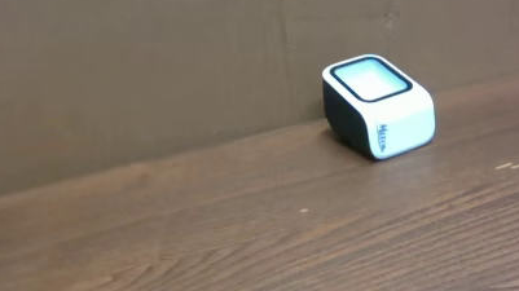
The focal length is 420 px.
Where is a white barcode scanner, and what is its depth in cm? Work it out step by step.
Pixel: (378, 104)
Edges: (329, 121), (426, 90)
Span in the image = sqrt((426 - 329)^2 + (121 - 90)^2) = 102 px
Real span: about 11.9 cm
Depth = focal length * real span / span in the image = 420 * 11.9 / 102 = 49.0 cm
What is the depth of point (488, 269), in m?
0.315
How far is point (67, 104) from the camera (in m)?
0.593
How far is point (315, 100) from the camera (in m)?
0.622
